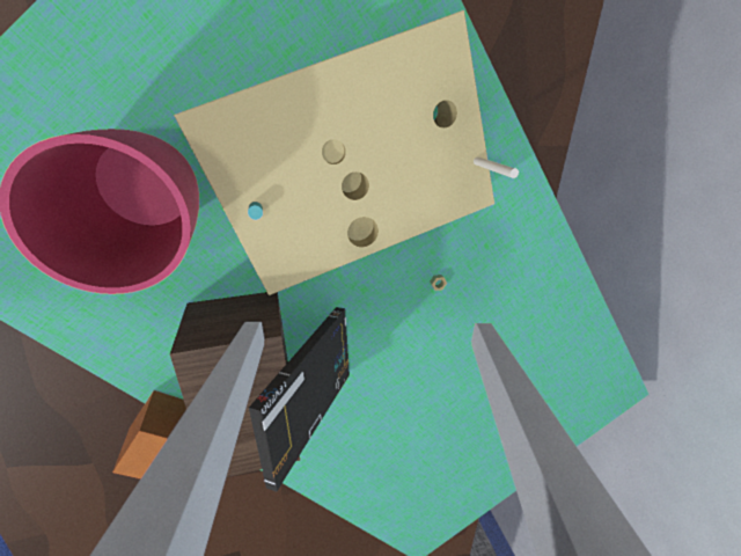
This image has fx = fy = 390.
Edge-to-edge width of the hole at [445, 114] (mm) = 18
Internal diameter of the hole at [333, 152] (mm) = 16
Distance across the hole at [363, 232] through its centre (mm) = 24
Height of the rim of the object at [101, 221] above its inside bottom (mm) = 86
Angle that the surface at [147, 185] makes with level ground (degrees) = 0
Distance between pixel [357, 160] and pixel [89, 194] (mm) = 177
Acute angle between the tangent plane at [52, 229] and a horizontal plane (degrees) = 88
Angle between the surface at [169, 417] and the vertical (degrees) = 0
